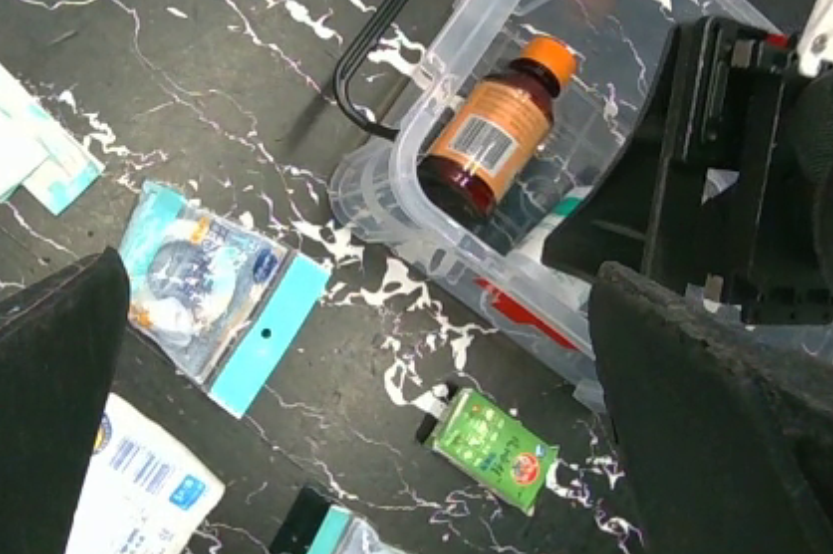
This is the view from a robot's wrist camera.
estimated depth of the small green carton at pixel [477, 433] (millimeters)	385
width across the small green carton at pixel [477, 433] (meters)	0.034
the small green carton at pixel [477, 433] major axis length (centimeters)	6.1
